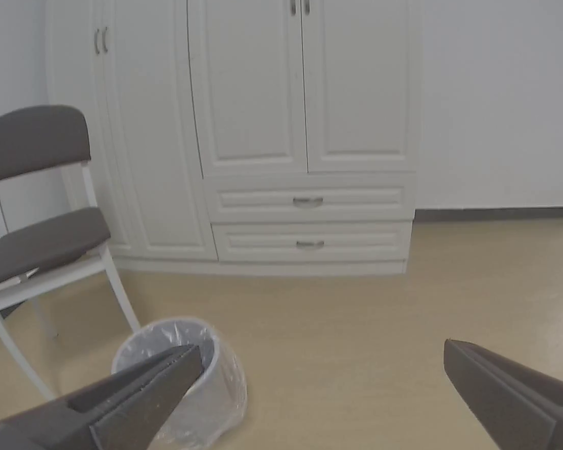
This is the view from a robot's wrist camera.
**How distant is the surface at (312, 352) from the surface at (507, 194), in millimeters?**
1552 millimeters

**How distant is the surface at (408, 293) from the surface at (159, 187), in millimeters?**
1077 millimeters

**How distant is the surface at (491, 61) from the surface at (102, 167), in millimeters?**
2051 millimeters

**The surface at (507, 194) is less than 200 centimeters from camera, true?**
yes

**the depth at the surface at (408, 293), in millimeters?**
928 millimeters

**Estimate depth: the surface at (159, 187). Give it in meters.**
1.048 meters

